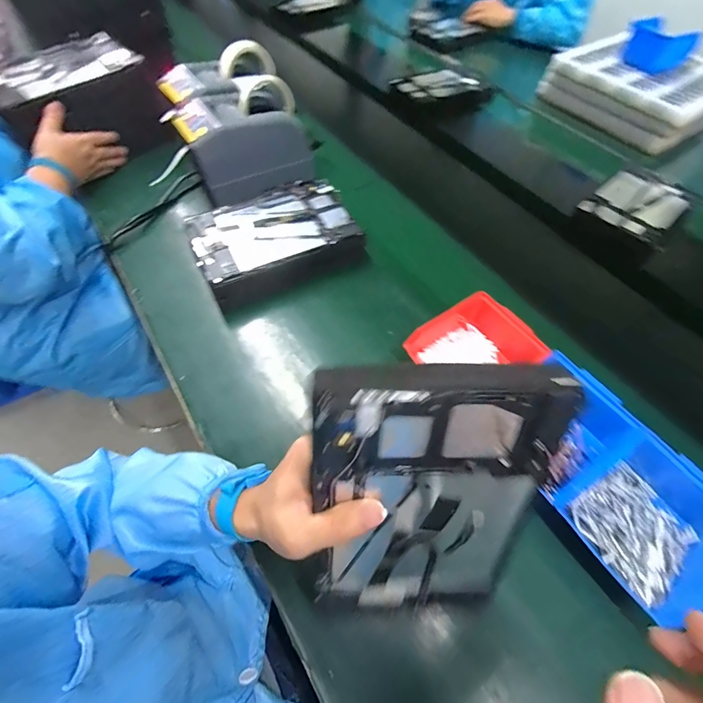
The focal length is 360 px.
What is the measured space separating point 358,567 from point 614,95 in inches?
44.82

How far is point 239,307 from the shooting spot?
0.537 meters

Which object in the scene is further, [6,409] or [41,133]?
[6,409]

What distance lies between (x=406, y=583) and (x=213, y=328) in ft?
1.313

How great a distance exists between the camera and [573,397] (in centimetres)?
19.7

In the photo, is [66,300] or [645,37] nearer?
[66,300]

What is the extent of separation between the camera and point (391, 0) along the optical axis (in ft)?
4.735

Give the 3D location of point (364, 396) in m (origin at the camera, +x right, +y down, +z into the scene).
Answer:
(0.007, 0.023, 0.188)

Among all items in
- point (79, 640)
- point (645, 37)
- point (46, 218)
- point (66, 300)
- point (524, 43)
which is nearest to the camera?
point (79, 640)

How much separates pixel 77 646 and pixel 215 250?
0.446 meters

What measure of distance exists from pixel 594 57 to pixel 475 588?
1.211 metres

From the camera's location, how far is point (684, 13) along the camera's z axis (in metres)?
1.436

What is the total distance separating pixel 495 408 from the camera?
0.657 feet

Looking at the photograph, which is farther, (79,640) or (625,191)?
(625,191)

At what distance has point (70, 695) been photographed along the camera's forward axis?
0.790 ft

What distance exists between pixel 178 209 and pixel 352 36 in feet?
4.800

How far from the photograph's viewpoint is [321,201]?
59.1 cm

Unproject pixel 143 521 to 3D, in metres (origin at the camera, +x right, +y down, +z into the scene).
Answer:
(-0.169, 0.139, 0.298)

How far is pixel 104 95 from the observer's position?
2.093 feet

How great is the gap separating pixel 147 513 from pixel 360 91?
1565 mm

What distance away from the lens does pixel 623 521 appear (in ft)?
1.223

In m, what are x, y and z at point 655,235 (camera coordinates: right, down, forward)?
(0.535, -0.203, 0.629)

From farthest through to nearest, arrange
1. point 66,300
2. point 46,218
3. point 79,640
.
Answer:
point 66,300 → point 46,218 → point 79,640
